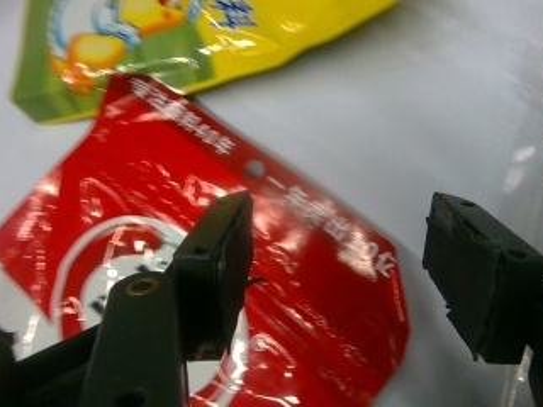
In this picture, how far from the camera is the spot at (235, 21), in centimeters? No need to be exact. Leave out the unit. 17
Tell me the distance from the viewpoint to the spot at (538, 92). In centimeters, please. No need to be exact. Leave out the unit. 14
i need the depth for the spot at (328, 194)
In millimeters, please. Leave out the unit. 143
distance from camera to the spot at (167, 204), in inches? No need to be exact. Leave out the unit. 6
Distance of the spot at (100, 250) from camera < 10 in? Yes
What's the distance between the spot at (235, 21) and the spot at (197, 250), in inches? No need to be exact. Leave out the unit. 5
